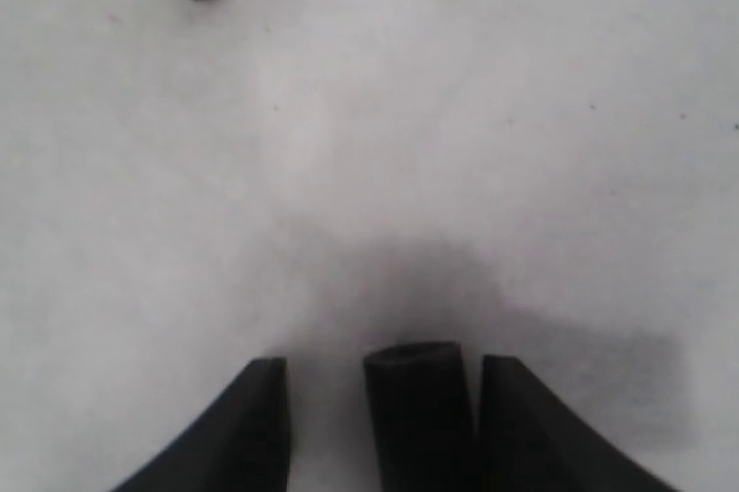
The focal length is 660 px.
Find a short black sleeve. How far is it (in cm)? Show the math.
Position in the image: (425, 467)
Endpoints: (378, 462), (475, 447)
Span in pixels = sqrt((475 - 378)^2 + (462 - 447)^2) = 98 px
True span ≈ 1.6 cm
Distance = focal length * true span / span in pixels = 660 * 1.6 / 98 = 10.8 cm
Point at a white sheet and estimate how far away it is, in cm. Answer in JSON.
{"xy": [549, 140], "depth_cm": 12.3}
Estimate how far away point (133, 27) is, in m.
0.119
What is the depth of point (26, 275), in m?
0.116
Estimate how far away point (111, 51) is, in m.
0.118
